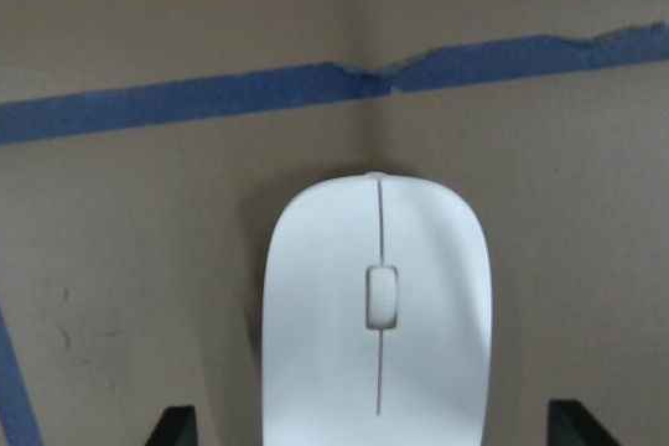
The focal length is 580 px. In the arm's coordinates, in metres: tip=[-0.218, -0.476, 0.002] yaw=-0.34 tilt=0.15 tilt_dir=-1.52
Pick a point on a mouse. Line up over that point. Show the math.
Mouse: pixel (377, 346)
Spot straight below the gripper: (368, 415)
Error right in the picture ≈ 0.001 m
Error up in the picture ≈ 0.026 m
Picture right, in the arm's axes = (cos(yaw), sin(yaw)) = (cos(-0.34), sin(-0.34)) = (0.943, -0.333)
Picture up, in the arm's axes = (-sin(yaw), cos(yaw)) = (0.333, 0.943)
Move = error right · picture right + error up · picture up = 0.001 · (0.943, -0.333) + 0.026 · (0.333, 0.943) = (0.010, 0.024) m
Goal = tip + move = (-0.218, -0.476) + (0.010, 0.024) = (-0.208, -0.452) m
Distance to move = √(0.010² + 0.024²) = 0.026 m
Lined up before the move (within 0.02 m)? 0.026 ≥ 0.02, so no
